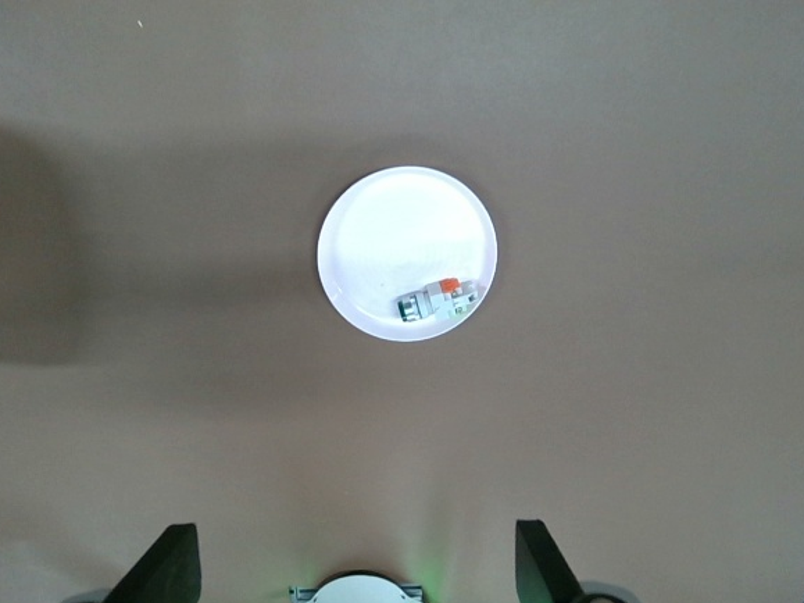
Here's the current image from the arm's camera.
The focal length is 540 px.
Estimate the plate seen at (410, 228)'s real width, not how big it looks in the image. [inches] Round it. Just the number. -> 7
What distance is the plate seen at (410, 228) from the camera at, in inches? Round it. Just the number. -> 22
